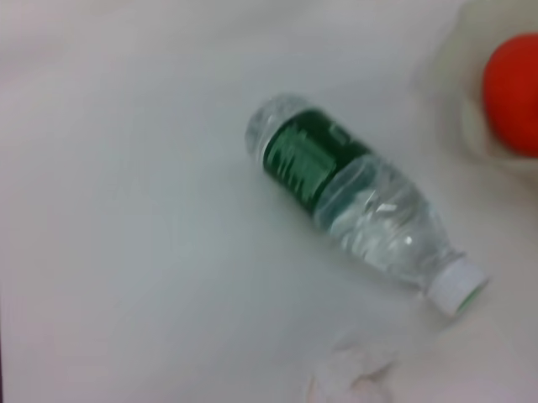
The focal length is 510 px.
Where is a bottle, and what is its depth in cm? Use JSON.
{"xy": [357, 197], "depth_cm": 29.6}
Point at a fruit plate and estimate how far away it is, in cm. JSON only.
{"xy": [488, 23], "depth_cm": 38.4}
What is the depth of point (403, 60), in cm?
43.7
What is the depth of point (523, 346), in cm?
29.2
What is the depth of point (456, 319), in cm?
30.5
